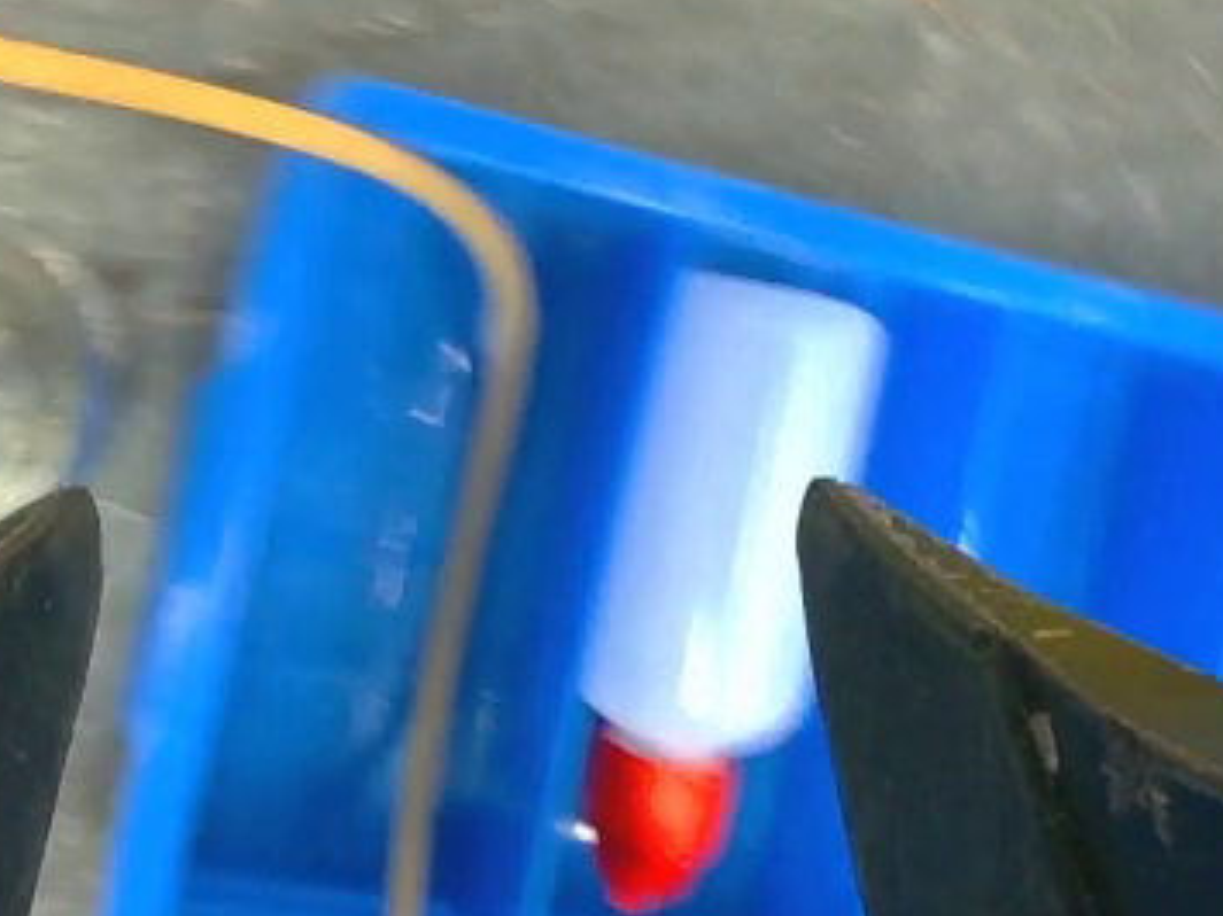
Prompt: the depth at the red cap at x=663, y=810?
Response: 0.315 metres

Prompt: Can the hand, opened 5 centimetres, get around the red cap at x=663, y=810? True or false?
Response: true

